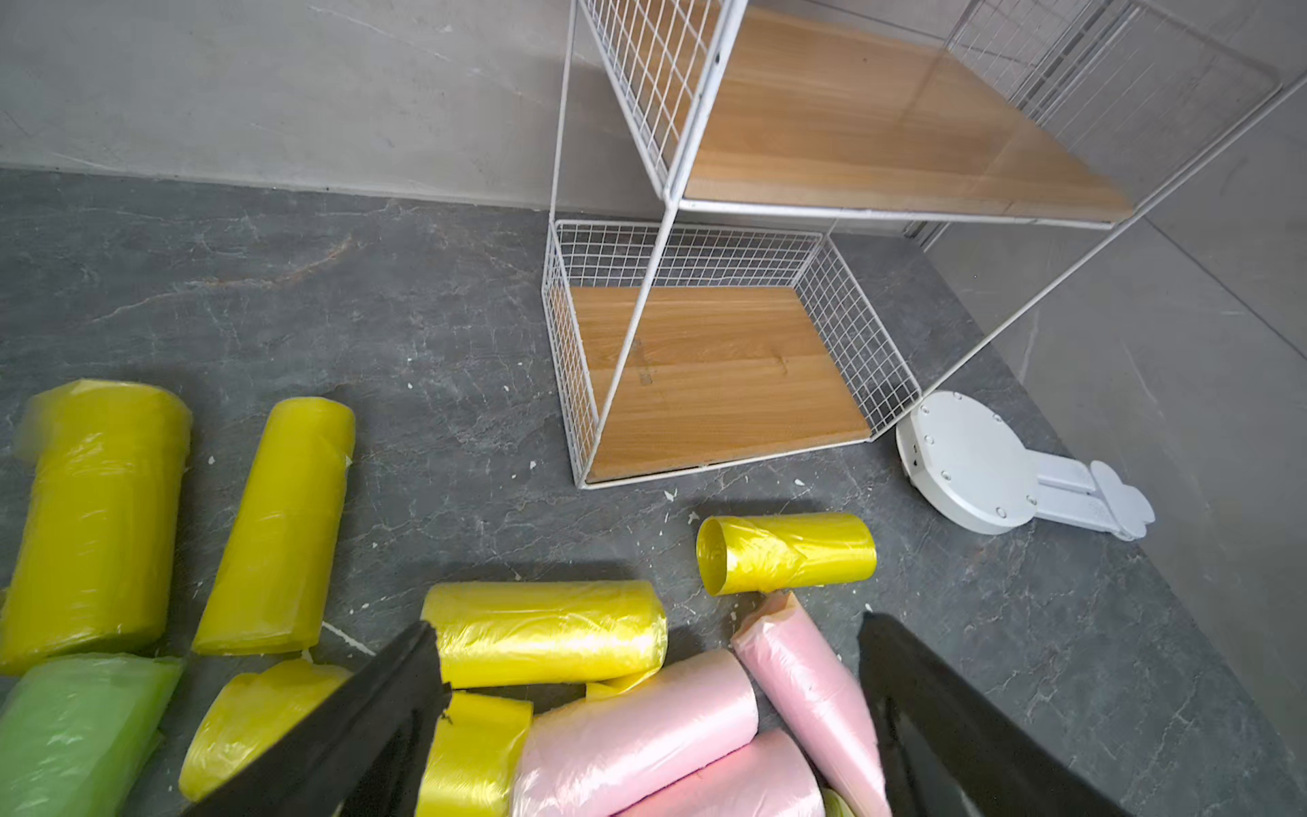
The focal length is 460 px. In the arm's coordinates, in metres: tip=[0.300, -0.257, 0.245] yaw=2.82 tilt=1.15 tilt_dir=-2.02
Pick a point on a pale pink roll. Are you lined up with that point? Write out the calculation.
Pale pink roll: at (606, 750)
Spot straight below the gripper: (554, 722)
Error right in the image: about 0.028 m
Error up in the image: about -0.011 m
Image right, in the arm's axes = (cos(yaw), sin(yaw)) = (cos(2.82), sin(2.82)) = (-0.949, 0.316)
Image up, in the arm's axes = (-sin(yaw), cos(yaw)) = (-0.316, -0.949)
Move = error right * image right + error up * image up = 0.028 * (-0.949, 0.316) + (-0.011) * (-0.316, -0.949) = (-0.023, 0.019) m
Target = tip + move = (0.300, -0.257) + (-0.023, 0.019) = (0.277, -0.238) m
Distance to move = sqrt((-0.023)^2 + 0.019^2) = 0.030 m
Lined up (within 0.02 m)? 0.030 >= 0.02, so no
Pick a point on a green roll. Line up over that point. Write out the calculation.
Green roll: at (116, 710)
Spot straight below the gripper: (554, 722)
Error right in the image: about -0.192 m
Error up in the image: about 0.001 m
Image right, in the arm's axes = (cos(yaw), sin(yaw)) = (cos(2.82), sin(2.82)) = (-0.949, 0.316)
Image up, in the arm's axes = (-sin(yaw), cos(yaw)) = (-0.316, -0.949)
Move = error right * image right + error up * image up = -0.192 * (-0.949, 0.316) + 0.001 * (-0.316, -0.949) = (0.182, -0.062) m
Target = tip + move = (0.300, -0.257) + (0.182, -0.062) = (0.482, -0.319) m
Distance to move = sqrt(0.182^2 + (-0.062)^2) = 0.192 m
Lined up to begin with (within 0.02 m)? 0.192 >= 0.02, so no
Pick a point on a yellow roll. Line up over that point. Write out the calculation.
Yellow roll: at (265, 605)
Spot straight below the gripper: (554, 722)
Error right in the image: about -0.151 m
Error up in the image: about 0.044 m
Image right, in the arm's axes = (cos(yaw), sin(yaw)) = (cos(2.82), sin(2.82)) = (-0.949, 0.316)
Image up, in the arm's axes = (-sin(yaw), cos(yaw)) = (-0.316, -0.949)
Move = error right * image right + error up * image up = -0.151 * (-0.949, 0.316) + 0.044 * (-0.316, -0.949) = (0.129, -0.089) m
Target = tip + move = (0.300, -0.257) + (0.129, -0.089) = (0.429, -0.346) m
Distance to move = sqrt(0.129^2 + (-0.089)^2) = 0.157 m
Lined up to begin with (within 0.02 m)? 0.157 >= 0.02, so no
